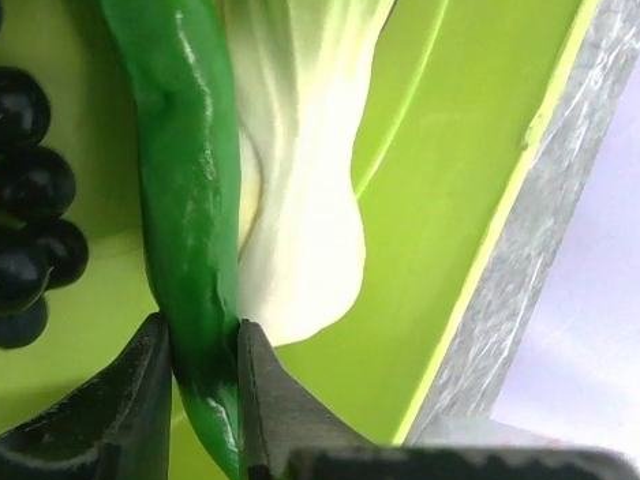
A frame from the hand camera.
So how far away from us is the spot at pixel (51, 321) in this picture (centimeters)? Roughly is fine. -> 16
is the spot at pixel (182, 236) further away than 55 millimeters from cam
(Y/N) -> Y
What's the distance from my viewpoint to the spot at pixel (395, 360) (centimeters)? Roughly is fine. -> 19
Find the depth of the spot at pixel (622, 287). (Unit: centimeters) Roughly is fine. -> 53
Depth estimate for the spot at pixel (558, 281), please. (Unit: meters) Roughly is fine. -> 0.57
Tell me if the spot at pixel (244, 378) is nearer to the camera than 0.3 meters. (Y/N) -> Y
